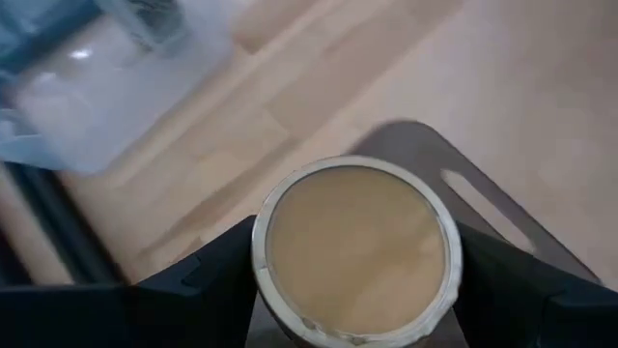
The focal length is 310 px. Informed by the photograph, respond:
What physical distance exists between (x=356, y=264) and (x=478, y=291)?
3.1 cm

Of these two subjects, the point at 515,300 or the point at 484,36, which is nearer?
the point at 515,300

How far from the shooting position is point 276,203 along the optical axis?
0.299 feet

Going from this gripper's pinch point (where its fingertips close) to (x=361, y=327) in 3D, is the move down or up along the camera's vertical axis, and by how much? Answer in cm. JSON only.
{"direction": "down", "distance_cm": 1.7}

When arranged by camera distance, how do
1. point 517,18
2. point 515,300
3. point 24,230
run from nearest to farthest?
point 515,300
point 24,230
point 517,18

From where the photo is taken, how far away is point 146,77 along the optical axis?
27.6 centimetres

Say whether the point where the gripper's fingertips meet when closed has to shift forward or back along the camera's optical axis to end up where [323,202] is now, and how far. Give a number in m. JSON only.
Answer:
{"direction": "back", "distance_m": 0.018}

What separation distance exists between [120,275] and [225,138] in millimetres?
132

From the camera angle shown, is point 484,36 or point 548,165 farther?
point 484,36

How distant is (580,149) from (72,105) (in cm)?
42.4

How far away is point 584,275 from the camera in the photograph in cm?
21.4

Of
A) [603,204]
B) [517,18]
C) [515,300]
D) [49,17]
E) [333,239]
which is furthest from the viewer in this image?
[49,17]

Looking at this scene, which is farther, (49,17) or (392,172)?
(49,17)

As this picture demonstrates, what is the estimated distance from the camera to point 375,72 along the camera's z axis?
10.44 inches

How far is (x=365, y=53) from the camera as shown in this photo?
0.271 metres

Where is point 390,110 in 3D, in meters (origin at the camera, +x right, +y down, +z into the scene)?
(0.064, -0.054, 0.255)

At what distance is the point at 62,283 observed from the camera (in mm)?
232

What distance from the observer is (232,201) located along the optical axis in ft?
0.806

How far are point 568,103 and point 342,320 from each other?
0.907 ft

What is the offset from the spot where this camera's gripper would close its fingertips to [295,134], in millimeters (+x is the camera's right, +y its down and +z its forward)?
(-23, -54, 146)

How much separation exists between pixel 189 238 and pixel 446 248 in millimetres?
206

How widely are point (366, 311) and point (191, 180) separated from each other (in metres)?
0.210

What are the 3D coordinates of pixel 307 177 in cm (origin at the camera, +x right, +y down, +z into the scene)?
(-0.1, 0.0, 9.6)

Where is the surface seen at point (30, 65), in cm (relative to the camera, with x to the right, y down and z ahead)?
(-26.6, -10.6, 29.2)

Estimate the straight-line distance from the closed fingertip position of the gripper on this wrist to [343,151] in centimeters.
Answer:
14.6

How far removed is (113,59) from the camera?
28.7 cm

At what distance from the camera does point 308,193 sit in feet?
0.306
